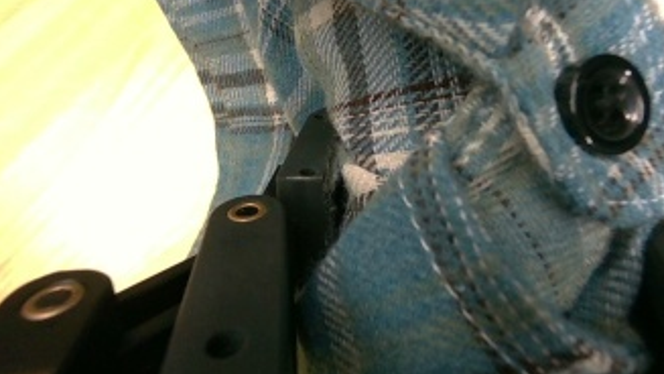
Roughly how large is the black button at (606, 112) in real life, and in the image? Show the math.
Real span ≈ 1.3 cm
Edge pixels: (590, 60), (620, 153)
Span in pixels = sqrt((620 - 590)^2 + (153 - 60)^2) = 98 px
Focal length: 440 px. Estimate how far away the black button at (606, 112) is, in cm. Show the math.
Depth = focal length * real span / span in pixels = 440 * 1.3 / 98 = 5.8 cm
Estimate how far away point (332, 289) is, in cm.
6.9
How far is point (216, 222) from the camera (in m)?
0.075
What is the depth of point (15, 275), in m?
0.183
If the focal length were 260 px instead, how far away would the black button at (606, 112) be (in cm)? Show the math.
Depth = focal length * real span / span in pixels = 260 * 1.3 / 98 = 3.4 cm
